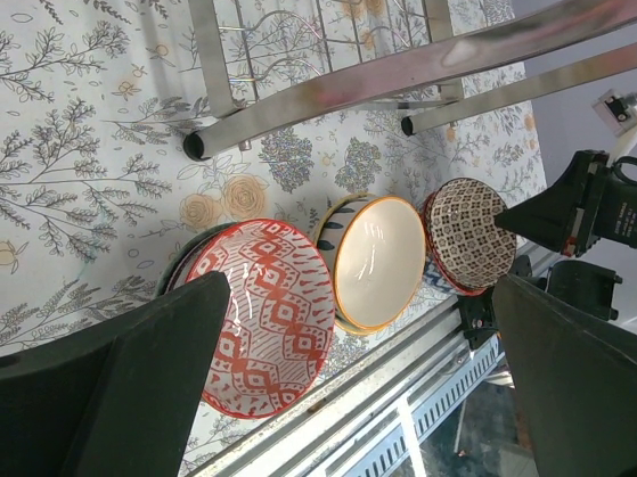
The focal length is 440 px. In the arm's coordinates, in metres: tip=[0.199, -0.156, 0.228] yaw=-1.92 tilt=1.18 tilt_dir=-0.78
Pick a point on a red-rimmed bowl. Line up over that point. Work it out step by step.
Red-rimmed bowl: pixel (275, 340)
Where the gripper would land: (130, 264)
Error right in the image ≈ 0.082 m
Error up in the image ≈ -0.054 m
Image right, in the arm's axes = (cos(yaw), sin(yaw)) = (cos(-1.92), sin(-1.92)) = (-0.342, -0.940)
Image up, in the arm's axes = (-sin(yaw), cos(yaw)) = (0.940, -0.342)
Move = error right × image right + error up × image up = 0.082 × (-0.342, -0.940) + (-0.054) × (0.940, -0.342) = (-0.079, -0.059) m
Target = tip + move = (0.199, -0.156) + (-0.079, -0.059) = (0.120, -0.215) m
Distance to move = √((-0.079)² + (-0.059)²) = 0.099 m
Lined up before moving (within 0.02 m)? 0.099 ≥ 0.02, so no
